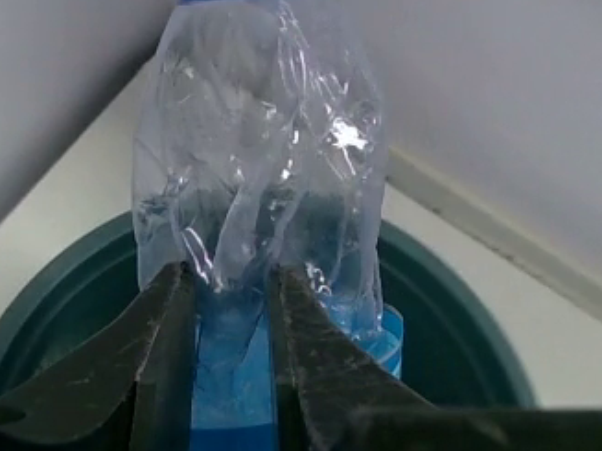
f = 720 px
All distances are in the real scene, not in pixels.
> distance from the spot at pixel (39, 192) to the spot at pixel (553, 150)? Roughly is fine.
39 cm
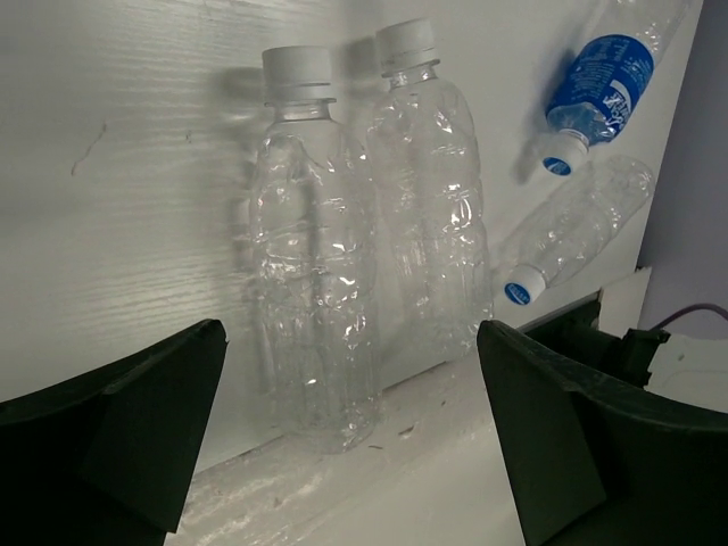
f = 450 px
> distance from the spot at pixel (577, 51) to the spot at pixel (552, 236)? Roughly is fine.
17 cm
